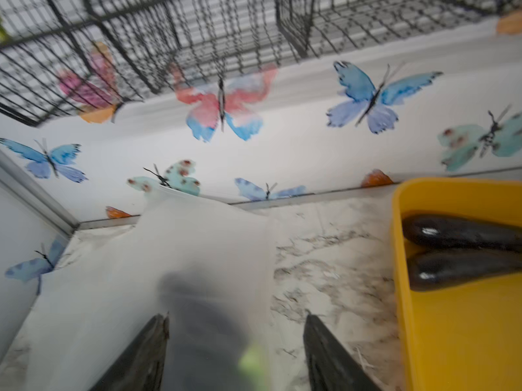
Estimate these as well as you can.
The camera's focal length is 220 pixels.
In gripper coordinates, the offset from the fingertips to the yellow tray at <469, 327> is 27.0 centimeters to the right, 14.4 centimeters down and 9.6 centimeters forward.
Projected onto the approach axis, the distance from the fingertips to the eggplant at <437, 231> comes to 17.2 centimeters.
For the fingers to line up with the eggplant at <437, 231>, the hand should shift 26.7 centimeters to the right.
